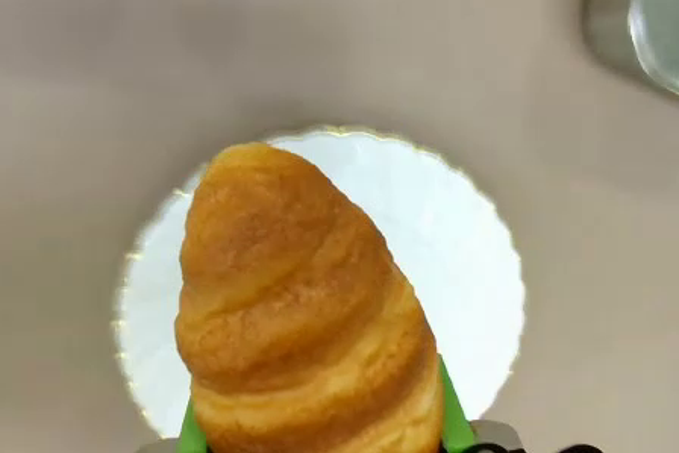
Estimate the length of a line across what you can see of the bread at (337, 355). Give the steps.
Real span ~ 5.0 cm
Edge pixels: (191, 392), (430, 332)
Apparent span = sqrt((430 - 191)**2 + (392 - 332)**2) = 246 px
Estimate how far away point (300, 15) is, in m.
0.241
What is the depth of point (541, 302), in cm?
31.0
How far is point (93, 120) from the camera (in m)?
0.250
